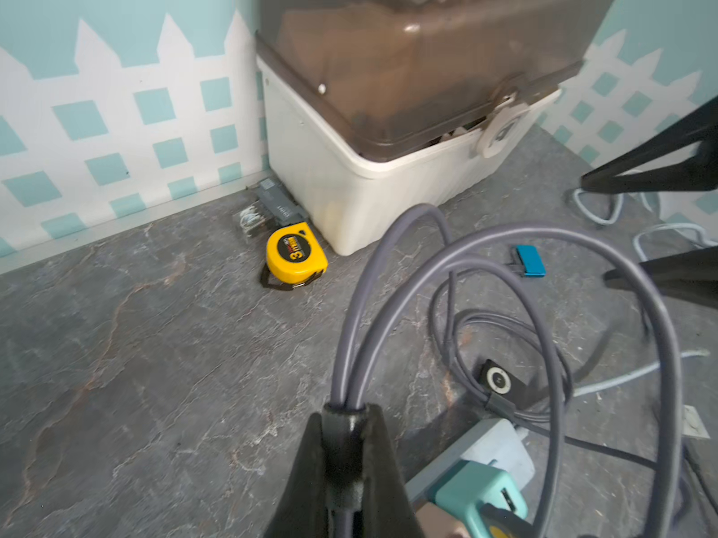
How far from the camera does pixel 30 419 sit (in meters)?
0.207

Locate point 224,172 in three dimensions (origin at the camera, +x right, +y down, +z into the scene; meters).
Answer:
(-0.174, -0.117, 0.374)

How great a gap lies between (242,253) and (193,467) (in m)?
0.181

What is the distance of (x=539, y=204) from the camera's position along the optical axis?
0.478m

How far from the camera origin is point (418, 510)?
0.207 metres

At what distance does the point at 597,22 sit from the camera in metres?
0.317

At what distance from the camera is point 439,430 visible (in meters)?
0.274

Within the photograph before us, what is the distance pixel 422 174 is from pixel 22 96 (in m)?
0.324

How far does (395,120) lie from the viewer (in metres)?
0.212

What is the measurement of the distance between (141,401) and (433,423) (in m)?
0.244

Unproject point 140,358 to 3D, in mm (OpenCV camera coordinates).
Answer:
(-184, 70, 244)

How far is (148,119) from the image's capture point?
277 mm

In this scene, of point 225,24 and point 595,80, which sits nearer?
point 225,24

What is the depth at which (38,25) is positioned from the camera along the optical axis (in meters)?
0.193

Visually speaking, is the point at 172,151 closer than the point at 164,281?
No

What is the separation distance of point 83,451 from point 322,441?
23.9 centimetres

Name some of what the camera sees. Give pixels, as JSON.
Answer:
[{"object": "limp grey cable", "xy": [354, 385]}]

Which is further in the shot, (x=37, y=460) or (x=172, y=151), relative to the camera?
(x=172, y=151)
